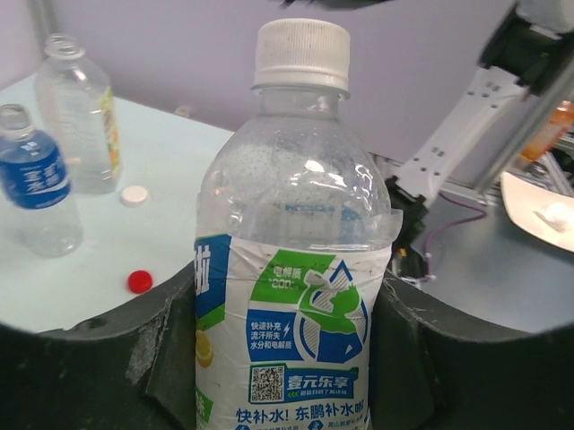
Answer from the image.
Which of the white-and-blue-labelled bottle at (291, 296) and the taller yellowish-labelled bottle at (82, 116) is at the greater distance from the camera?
the taller yellowish-labelled bottle
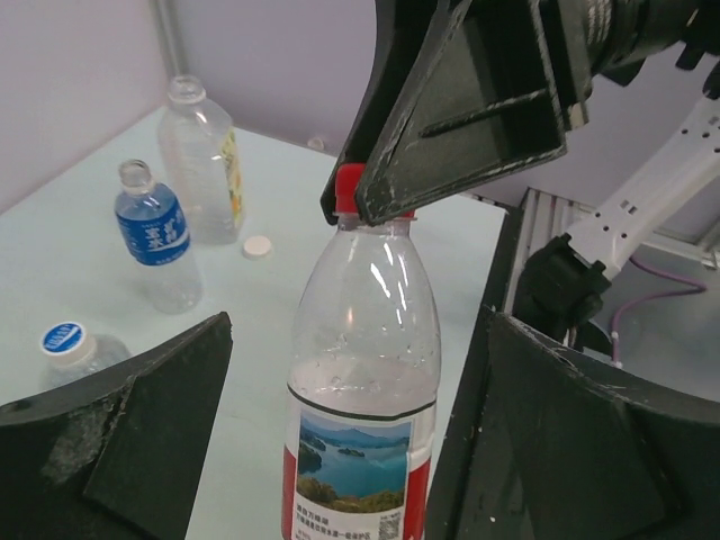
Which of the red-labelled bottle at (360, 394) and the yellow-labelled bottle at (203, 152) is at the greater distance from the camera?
the yellow-labelled bottle
